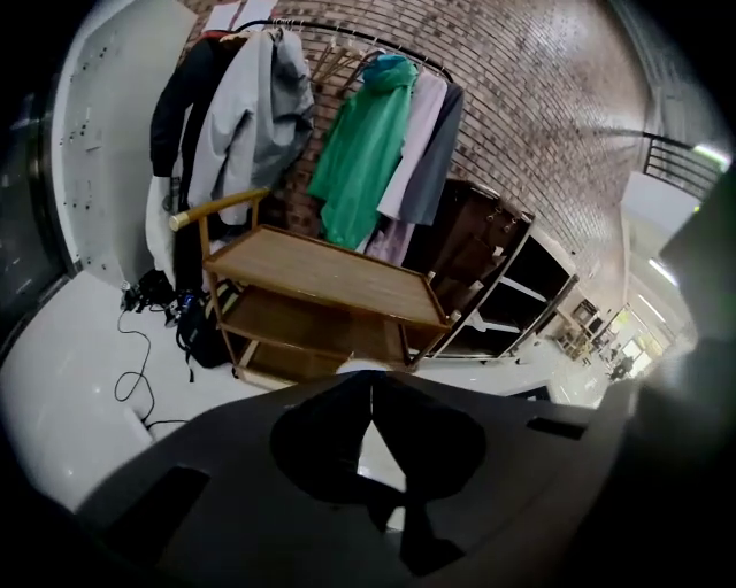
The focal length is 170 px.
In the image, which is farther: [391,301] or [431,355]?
[431,355]

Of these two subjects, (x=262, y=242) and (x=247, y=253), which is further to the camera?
(x=262, y=242)

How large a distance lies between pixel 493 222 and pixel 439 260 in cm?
26.0

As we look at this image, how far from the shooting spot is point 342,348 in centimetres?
55.3

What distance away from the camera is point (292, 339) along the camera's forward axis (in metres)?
0.512

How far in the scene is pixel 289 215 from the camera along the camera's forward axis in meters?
0.905

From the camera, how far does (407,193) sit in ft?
1.674

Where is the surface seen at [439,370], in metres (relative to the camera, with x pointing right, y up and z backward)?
(0.513, -0.576, -1.149)

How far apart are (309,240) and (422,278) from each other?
0.439 metres

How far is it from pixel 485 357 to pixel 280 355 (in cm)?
147.7

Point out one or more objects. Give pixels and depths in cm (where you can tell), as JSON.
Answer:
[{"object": "cart", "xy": [335, 276], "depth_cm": 46.8}, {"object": "rail", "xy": [397, 48]}]

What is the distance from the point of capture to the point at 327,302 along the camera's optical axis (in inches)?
14.76

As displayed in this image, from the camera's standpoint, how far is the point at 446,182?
0.633 metres

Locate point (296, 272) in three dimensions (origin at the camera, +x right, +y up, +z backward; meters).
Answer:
(-0.186, 0.048, -0.418)

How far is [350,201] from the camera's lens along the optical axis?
1.699ft

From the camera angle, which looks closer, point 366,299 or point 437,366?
point 366,299

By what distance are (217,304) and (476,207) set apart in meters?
0.909

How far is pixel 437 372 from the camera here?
1125 millimetres
